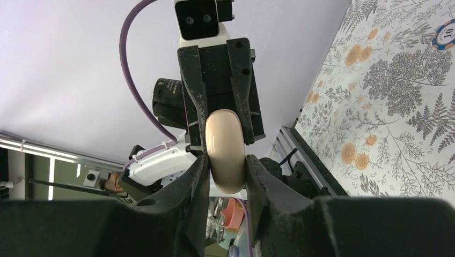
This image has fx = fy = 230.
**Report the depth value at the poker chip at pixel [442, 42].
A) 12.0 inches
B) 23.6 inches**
A

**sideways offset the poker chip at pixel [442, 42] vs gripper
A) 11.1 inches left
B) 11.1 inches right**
B

